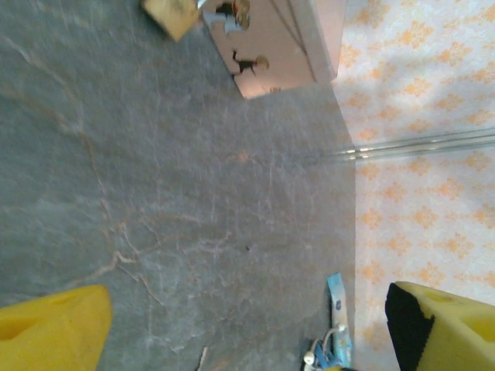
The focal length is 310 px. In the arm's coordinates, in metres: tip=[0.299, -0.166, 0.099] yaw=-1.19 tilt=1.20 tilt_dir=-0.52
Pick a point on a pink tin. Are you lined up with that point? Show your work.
Pink tin: at (278, 46)
Going straight down, the gripper lands at: (71, 282)
Gap right in the picture ~ 0.117 m
Gap up in the picture ~ 0.165 m
Picture right, in the arm's axes = (cos(yaw), sin(yaw)) = (cos(-1.19), sin(-1.19)) = (0.372, -0.928)
Picture up, in the arm's axes = (-sin(yaw), cos(yaw)) = (0.928, 0.372)
Move = gap right * picture right + gap up * picture up = 0.117 * (0.372, -0.928) + 0.165 * (0.928, 0.372) = (0.197, -0.047) m
Goal = tip + move = (0.299, -0.166) + (0.197, -0.047) = (0.496, -0.213) m
Distance to move = sqrt(0.197**2 + (-0.047)**2) = 0.203 m
Lined up (within 0.02 m)? 0.203 >= 0.02, so no
